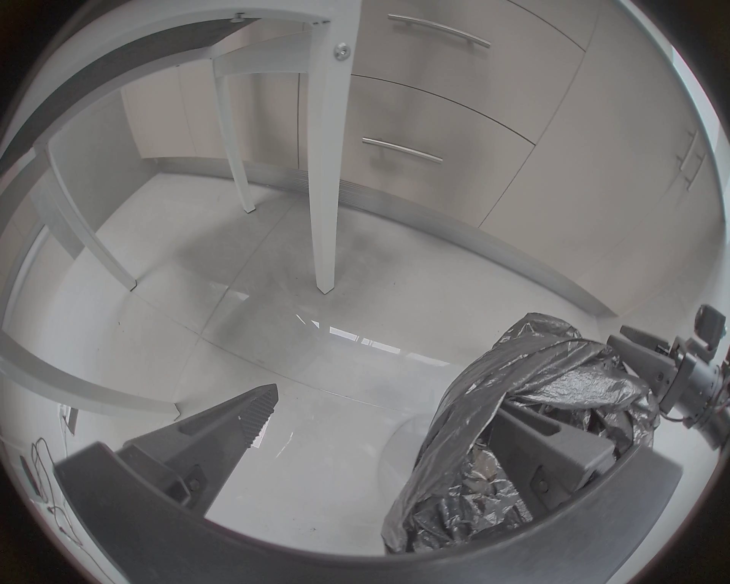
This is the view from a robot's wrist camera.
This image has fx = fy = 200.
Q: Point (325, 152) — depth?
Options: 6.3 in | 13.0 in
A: 6.3 in
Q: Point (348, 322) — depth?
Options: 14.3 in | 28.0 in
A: 14.3 in
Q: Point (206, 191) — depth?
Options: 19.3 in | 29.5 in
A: 19.3 in
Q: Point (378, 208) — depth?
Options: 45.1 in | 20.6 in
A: 20.6 in
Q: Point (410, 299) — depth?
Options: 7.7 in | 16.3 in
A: 16.3 in
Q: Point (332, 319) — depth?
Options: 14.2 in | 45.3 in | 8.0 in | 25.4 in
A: 14.2 in
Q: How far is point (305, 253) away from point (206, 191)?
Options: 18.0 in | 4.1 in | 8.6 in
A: 18.0 in
